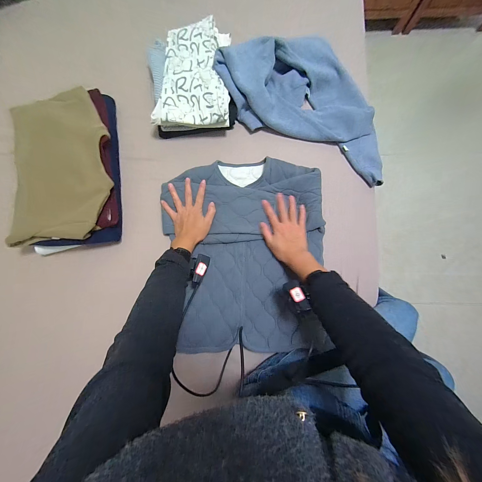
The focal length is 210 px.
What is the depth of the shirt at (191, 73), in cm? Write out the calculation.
Edge pixels: (209, 15), (209, 127)
True size ≈ 29.8 cm
Apparent size = 127 - 15 = 112 px
Depth = focal length × true size / apparent size = 210 × 29.8 / 112 = 55.9 cm
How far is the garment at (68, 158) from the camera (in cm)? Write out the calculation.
Edge pixels: (72, 88), (72, 241)
True size ≈ 37.5 cm
Apparent size = 241 - 88 = 153 px
Depth = focal length × true size / apparent size = 210 × 37.5 / 153 = 51.5 cm
